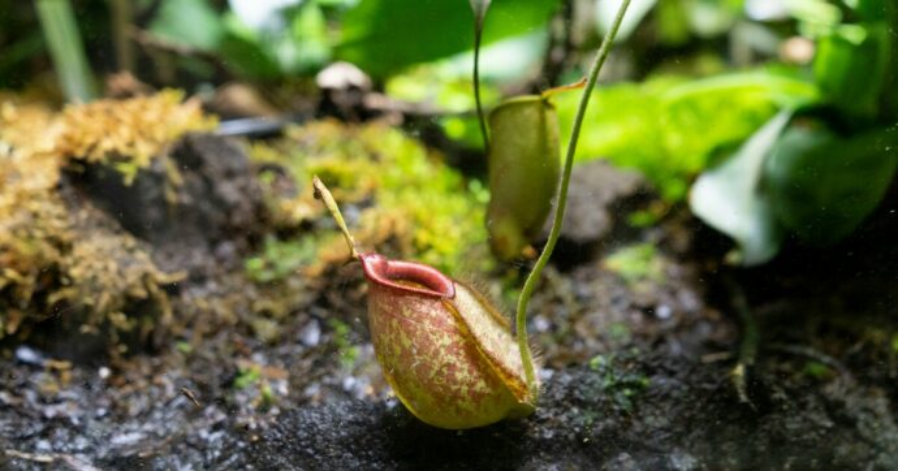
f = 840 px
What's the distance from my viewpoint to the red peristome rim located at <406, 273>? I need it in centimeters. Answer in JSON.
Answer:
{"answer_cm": 29.3}
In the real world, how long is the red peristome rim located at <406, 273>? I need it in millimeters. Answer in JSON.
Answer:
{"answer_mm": 34}
